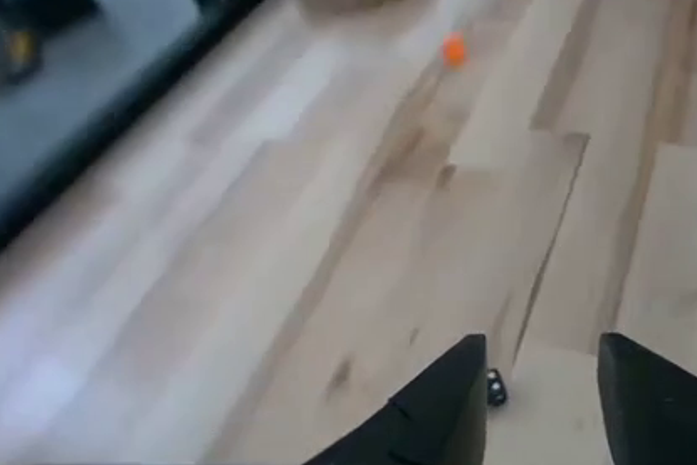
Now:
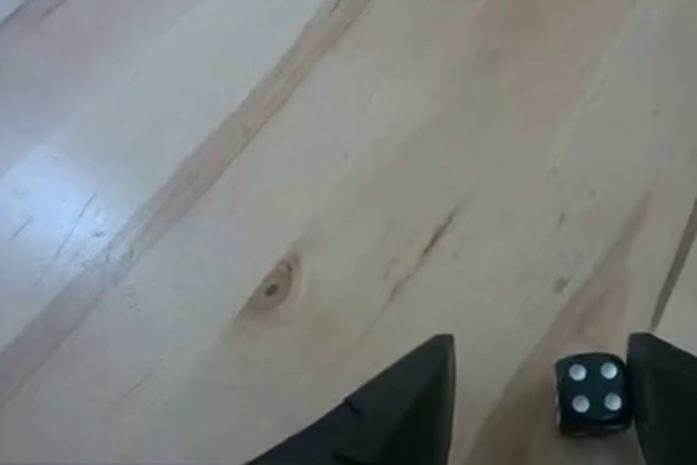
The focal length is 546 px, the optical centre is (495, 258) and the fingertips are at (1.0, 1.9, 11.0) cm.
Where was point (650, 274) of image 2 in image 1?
[512, 333]
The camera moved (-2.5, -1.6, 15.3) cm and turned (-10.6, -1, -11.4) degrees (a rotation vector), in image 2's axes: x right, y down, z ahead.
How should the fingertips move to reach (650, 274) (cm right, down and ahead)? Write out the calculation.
Match in image 1: (512, 333)
Lens distortion: small
With the camera's turn undone = (512, 333) rotated by (10.6, 1, 11.4) degrees = (516, 235)
Shift in x = 516 − 650 = -134 px
Pixels from centre = 516 − 495 = 21 px
Depth = (focal length × move right − pixels from centre × move ahead) ÷ shift = (546 × (-2.5) − 21 × 15.3) ÷ (-134) = (-1365 − 321.3) ÷ (-134) = -1686.3 ÷ (-134) = 12.6 cm
Right of the camera = (x − centre x) × depth ÷ focal length = (650 − 495) × 12.6 ÷ 546 = 3.6 cm
Down from the camera = (y − centre y) × depth ÷ focal length = (274 − 258) × 12.6 ÷ 546 = 0.4 cm
From the fingertips = (right, down, depth) − fingertips = (3.6, 0.4, 12.6) − (1.0, 1.9, 11.0) = (2.6, -1.5, 1.6) cm
Between the fingers? no
